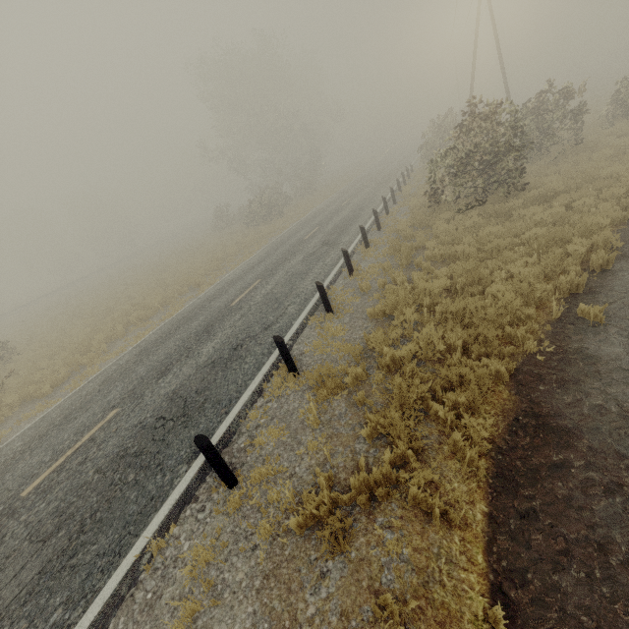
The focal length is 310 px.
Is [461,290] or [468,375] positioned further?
[461,290]

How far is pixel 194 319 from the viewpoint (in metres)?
11.9

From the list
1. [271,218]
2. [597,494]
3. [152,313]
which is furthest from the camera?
[271,218]

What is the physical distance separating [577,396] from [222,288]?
13.2 meters

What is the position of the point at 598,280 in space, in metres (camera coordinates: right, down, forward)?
(5.96, -0.71, 6.61)

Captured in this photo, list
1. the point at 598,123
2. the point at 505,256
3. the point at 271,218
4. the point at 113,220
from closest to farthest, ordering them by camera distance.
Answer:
the point at 505,256 < the point at 598,123 < the point at 271,218 < the point at 113,220

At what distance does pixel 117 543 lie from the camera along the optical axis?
4531 millimetres

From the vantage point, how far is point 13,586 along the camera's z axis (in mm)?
4438

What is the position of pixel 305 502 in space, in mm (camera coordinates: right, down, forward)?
(-122, 2464, 4117)

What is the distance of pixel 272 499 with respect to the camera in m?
4.35

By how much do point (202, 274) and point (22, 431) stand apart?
12.2 metres

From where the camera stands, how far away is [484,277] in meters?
7.32

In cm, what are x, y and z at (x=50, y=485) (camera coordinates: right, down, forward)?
(-512, 331, 610)

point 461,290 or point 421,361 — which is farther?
point 461,290

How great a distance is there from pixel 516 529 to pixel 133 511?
17.5ft

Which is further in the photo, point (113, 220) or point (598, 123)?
point (113, 220)

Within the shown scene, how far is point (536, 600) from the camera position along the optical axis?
9.62ft

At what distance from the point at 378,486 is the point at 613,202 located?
32.7 feet

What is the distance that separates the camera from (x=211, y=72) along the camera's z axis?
33719mm

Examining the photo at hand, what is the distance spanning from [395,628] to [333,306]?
6990 millimetres

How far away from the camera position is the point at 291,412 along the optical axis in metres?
5.98

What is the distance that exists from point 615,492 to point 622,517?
265 mm

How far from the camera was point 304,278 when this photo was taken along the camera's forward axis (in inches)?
467
